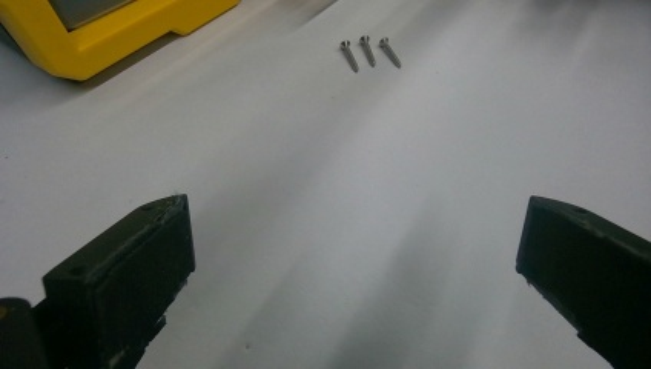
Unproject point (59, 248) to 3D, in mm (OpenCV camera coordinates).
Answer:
(-111, 26, 137)

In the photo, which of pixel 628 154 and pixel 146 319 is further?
pixel 628 154

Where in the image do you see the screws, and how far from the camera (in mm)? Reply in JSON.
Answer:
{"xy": [367, 51], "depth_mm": 220}

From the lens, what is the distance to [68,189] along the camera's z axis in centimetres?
15.2

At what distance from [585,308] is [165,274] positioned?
91mm

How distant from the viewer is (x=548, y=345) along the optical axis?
0.425 feet

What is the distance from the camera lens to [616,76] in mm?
226

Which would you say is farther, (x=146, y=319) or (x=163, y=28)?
(x=163, y=28)

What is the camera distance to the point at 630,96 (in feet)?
0.709

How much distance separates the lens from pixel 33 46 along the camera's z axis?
154mm

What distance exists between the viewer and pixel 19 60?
19.4cm

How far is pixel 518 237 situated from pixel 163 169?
0.563 ft

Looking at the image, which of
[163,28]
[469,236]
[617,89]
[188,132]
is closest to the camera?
[469,236]

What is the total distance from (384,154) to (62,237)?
152mm

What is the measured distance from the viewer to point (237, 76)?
201 millimetres

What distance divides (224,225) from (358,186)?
0.065 meters

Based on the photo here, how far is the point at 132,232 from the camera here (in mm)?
69

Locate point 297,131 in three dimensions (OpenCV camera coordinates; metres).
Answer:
(-0.015, -0.029, 0.180)
